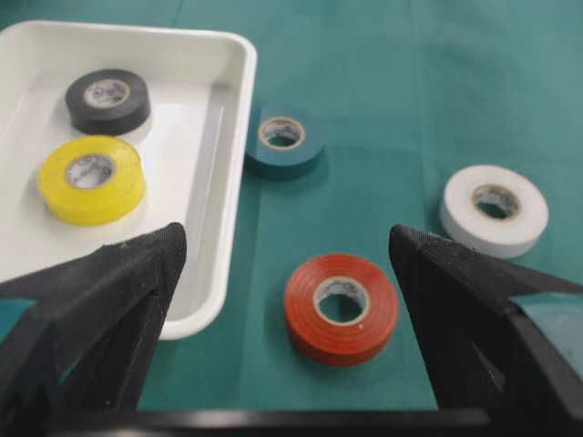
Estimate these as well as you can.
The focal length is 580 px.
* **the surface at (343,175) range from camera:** 18.4 in
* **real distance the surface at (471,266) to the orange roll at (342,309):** 10.8 in
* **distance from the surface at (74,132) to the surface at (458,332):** 16.6 in
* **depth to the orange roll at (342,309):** 15.3 in
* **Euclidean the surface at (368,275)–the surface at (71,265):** 11.2 in
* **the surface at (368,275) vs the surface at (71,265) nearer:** the surface at (71,265)
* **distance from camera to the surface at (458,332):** 5.2 in
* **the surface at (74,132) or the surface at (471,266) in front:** the surface at (471,266)
